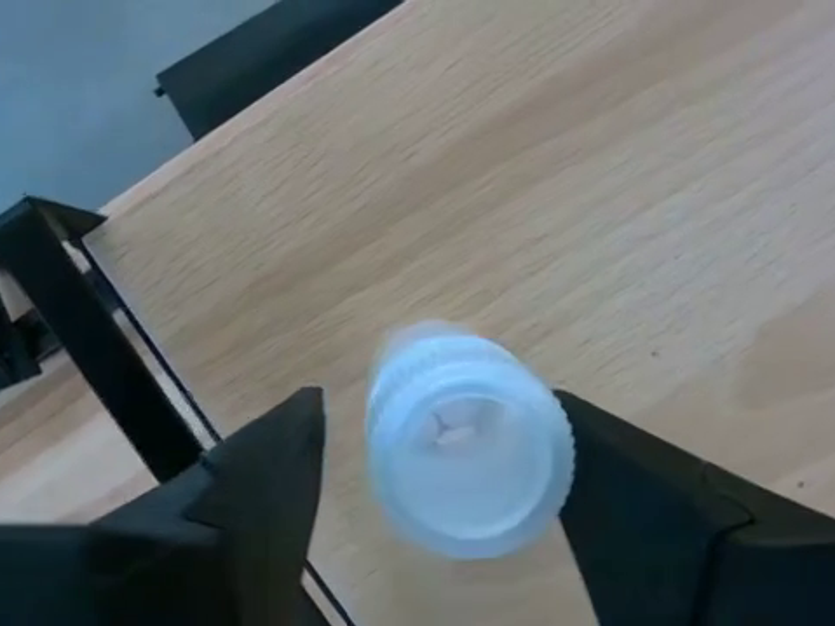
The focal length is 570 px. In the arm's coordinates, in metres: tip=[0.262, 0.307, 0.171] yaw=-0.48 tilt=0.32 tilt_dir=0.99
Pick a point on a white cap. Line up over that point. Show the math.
White cap: pixel (468, 428)
Spot straight below the gripper: (444, 417)
Offset right in the image ≈ 0.000 m
Offset up in the image ≈ 0.004 m
Image right, in the arm's axes = (cos(yaw), sin(yaw)) = (cos(-0.48), sin(-0.48)) = (0.887, -0.462)
Image up, in the arm's axes = (-sin(yaw), cos(yaw)) = (0.462, 0.887)
Move = offset right * image right + offset up * image up = 0.000 * (0.887, -0.462) + 0.004 * (0.462, 0.887) = (0.002, 0.004) m
New position = tip + move = (0.262, 0.307) + (0.002, 0.004) = (0.264, 0.311) m
Length of the move = sqrt(0.002^2 + 0.004^2) = 0.004 m
Lined up before moving (within 0.02 m)? 0.004 < 0.02, so yes
